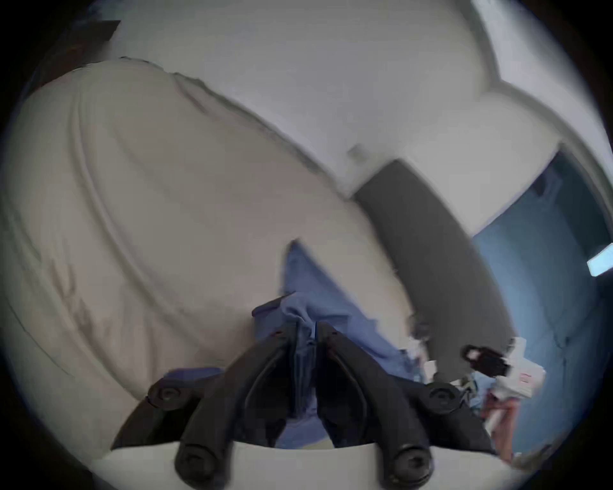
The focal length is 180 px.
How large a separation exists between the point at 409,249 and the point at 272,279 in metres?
0.939

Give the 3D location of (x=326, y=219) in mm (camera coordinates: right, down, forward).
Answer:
(79, -107, 729)

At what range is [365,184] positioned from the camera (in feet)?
4.567

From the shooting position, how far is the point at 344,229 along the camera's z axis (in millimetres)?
844

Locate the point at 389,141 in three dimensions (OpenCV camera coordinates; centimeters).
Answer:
(60.8, -77.0, 110.2)

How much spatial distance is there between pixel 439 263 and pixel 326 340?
3.349ft

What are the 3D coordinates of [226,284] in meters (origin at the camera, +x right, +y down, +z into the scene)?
(-0.116, 0.056, 0.243)

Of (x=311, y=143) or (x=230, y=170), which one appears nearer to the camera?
(x=230, y=170)

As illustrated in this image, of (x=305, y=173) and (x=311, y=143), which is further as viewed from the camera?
(x=311, y=143)

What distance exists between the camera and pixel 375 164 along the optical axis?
1.263 meters

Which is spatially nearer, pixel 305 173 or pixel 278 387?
pixel 278 387

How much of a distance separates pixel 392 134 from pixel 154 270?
1462 mm

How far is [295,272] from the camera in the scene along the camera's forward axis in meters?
0.383

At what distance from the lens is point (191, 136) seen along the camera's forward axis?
0.343 metres

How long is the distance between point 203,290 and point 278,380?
183mm

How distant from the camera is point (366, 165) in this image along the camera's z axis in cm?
126.3

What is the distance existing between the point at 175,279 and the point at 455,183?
4.882 feet

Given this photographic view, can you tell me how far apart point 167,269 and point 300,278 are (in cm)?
26.0

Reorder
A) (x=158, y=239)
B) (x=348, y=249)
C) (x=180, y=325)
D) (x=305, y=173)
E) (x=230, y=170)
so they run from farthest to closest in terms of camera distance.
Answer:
(x=305, y=173) → (x=348, y=249) → (x=230, y=170) → (x=158, y=239) → (x=180, y=325)

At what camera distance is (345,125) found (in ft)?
3.252

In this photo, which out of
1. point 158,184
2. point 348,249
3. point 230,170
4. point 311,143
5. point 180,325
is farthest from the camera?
point 311,143

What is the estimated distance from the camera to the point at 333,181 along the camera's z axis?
4.434 ft

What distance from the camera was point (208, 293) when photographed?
0.698ft
